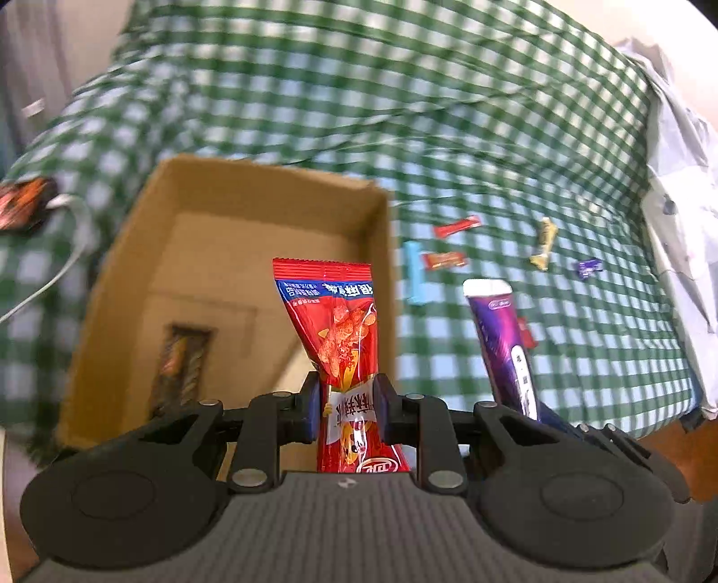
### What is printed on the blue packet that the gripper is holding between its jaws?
The held packet is mainly red.

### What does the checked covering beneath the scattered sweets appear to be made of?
It appears to be made of woven fabric.

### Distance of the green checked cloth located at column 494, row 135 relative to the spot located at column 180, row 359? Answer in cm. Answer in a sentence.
The distance of the spot located at column 180, row 359 from the green checked cloth located at column 494, row 135 is about 71.3 cm.

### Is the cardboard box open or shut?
The cardboard box is open at the top.

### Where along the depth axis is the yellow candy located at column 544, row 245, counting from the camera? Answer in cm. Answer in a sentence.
The camera sees the yellow candy located at column 544, row 245 at a depth of 56.2 cm.

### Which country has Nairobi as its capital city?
Kenya

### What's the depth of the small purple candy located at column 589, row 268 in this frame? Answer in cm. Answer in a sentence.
The small purple candy located at column 589, row 268 lies at roughly 58.1 cm from the camera.

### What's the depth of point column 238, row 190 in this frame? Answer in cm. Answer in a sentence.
Point column 238, row 190 is at a depth of 39.0 cm.

